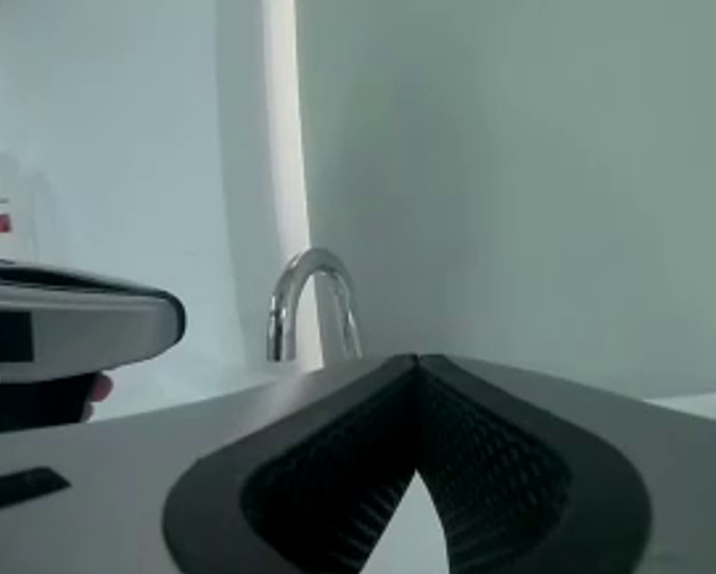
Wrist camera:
From where this photo was taken, how far away is the spot at pixel (426, 101)? The range from the camera to the spot at pixel (426, 101) is 0.542m.
Compared with the spot at pixel (180, 197), is the spot at pixel (138, 384) closer to the camera? Reply YES or NO. NO.
What's the depth to the spot at pixel (471, 160)? The camera's distance to the spot at pixel (471, 160) comes out to 0.534m.
Order the spot at pixel (112, 72) and the spot at pixel (566, 181) by distance to the camera: which is closest? In the comparison between the spot at pixel (112, 72) and the spot at pixel (566, 181), the closer to the camera is the spot at pixel (566, 181).
Give me the direct distance from the spot at pixel (112, 72) to the spot at pixel (426, 101). The spot at pixel (112, 72) and the spot at pixel (426, 101) are 0.668m apart.
Give me the depth of the spot at pixel (712, 387). The spot at pixel (712, 387) is at a depth of 0.448m.
What distance separates the spot at pixel (180, 197) from the spot at pixel (138, 384)? The spot at pixel (138, 384) lies at a distance from the spot at pixel (180, 197) of about 0.369m.
What's the distance between the spot at pixel (566, 181) and the spot at pixel (471, 160)? The distance from the spot at pixel (566, 181) to the spot at pixel (471, 160) is 0.140m.
